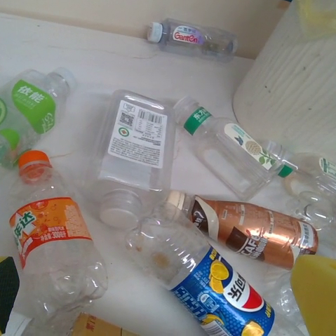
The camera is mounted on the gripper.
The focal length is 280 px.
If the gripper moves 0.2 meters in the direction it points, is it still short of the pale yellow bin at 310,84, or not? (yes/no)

yes

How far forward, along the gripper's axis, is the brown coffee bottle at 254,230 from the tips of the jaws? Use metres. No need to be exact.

0.16

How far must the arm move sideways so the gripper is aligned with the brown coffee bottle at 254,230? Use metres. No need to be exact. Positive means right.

+0.11

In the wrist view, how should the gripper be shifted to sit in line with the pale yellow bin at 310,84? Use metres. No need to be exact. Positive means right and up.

(+0.20, +0.02)

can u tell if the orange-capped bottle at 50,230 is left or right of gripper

left

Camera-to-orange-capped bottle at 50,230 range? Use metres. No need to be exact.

0.21

